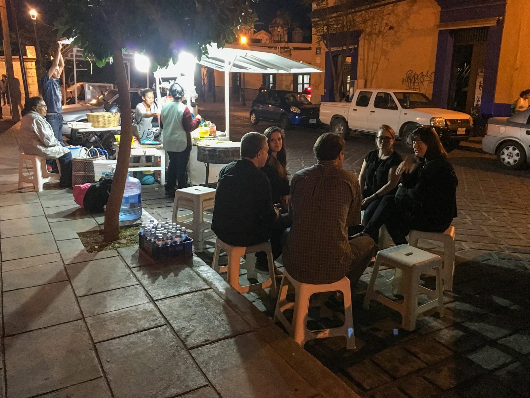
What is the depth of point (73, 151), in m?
8.148
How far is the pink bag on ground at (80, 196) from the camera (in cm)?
628.5
